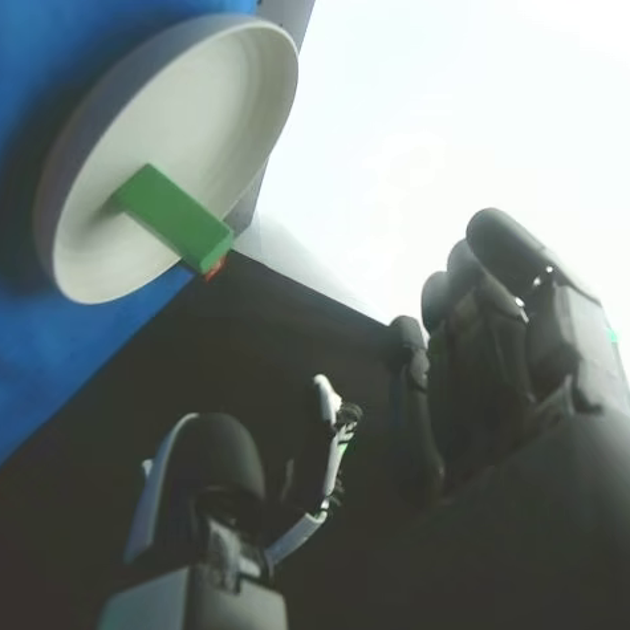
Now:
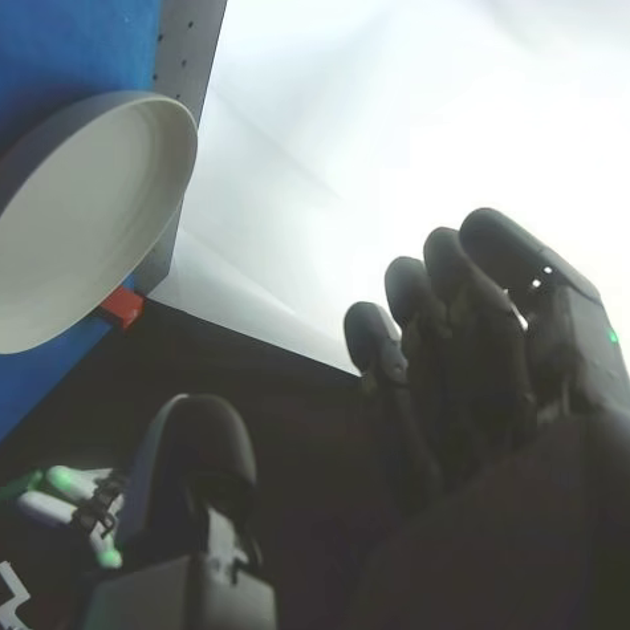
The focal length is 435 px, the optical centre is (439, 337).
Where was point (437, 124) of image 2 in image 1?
[568, 71]
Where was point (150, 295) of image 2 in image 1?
[234, 245]
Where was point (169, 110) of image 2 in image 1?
[271, 40]
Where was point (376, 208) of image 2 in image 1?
[477, 169]
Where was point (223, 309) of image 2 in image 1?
[301, 265]
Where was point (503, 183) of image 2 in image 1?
out of view
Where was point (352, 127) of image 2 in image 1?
[465, 72]
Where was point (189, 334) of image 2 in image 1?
[266, 289]
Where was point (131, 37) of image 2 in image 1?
out of view
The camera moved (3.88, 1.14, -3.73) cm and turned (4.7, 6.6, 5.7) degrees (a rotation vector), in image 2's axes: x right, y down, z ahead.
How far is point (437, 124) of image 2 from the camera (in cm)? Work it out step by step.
In image 1: (568, 71)
Lens distortion: small
Without the rotation = (568, 71) rotated by (-4.7, -6.6, -5.7) degrees = (487, 115)
Parallax in x = 487 - 437 = 50 px
Pixels from centre = 487 - 439 = 48 px
Depth = (focal length * move right - pixels from centre * move ahead) / parallax = (435 * 3.88 - 48 * (-3.73)) / 50 = (1687.8 - (-179.04)) / 50 = 1866.84 / 50 = 37.3 cm
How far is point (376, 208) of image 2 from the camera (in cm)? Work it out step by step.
In image 1: (477, 169)
Lens distortion: small
Without the rotation = (477, 169) rotated by (-4.7, -6.6, -5.7) degrees = (412, 209)
Parallax in x = 412 - 376 = 36 px
Pixels from centre = 412 - 439 = -27 px
Depth = (focal length * move right - pixels from centre * move ahead) / parallax = (435 * 3.88 - (-27) * (-3.73)) / 36 = (1687.8 - 100.71) / 36 = 1587.09 / 36 = 44.1 cm
